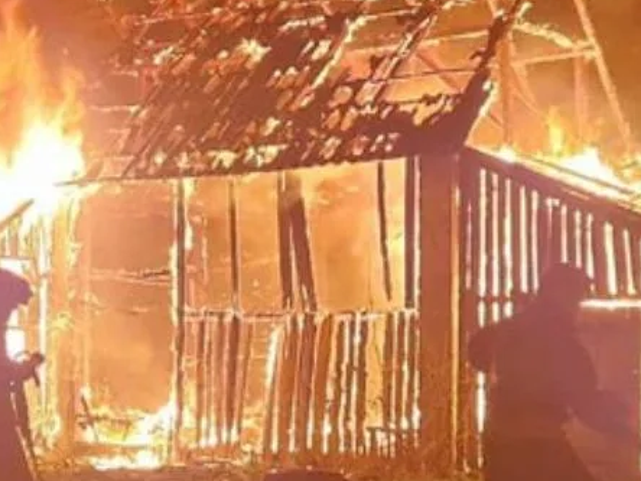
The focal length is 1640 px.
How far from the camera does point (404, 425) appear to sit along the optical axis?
2005 cm

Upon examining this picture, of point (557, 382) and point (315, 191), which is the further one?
point (315, 191)

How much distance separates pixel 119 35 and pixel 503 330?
661 inches

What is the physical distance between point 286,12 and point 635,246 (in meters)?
7.33

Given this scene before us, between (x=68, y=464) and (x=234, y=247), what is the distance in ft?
11.9

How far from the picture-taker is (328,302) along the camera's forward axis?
23.8 meters

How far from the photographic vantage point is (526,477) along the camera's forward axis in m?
9.63

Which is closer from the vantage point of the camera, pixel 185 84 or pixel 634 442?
pixel 634 442

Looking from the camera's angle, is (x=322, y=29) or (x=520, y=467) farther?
(x=322, y=29)

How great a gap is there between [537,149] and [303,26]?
3811mm

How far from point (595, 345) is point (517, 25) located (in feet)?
17.0

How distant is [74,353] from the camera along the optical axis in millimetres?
23770

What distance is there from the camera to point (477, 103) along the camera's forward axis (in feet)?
67.5

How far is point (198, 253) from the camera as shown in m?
23.1

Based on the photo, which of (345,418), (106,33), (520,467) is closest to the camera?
(520,467)

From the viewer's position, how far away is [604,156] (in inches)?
959

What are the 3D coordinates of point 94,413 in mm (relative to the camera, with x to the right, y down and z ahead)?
(-3319, 2545, 24077)

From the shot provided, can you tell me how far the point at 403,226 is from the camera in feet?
71.8

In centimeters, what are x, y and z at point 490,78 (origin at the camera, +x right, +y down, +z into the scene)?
(216, -206, 2102)

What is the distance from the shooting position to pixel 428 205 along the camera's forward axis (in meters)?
20.3

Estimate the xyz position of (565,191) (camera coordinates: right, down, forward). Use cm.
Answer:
(296, -59, 1988)

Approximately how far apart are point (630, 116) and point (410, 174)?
30.8ft

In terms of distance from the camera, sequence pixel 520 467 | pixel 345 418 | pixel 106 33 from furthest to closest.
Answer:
pixel 106 33 > pixel 345 418 > pixel 520 467
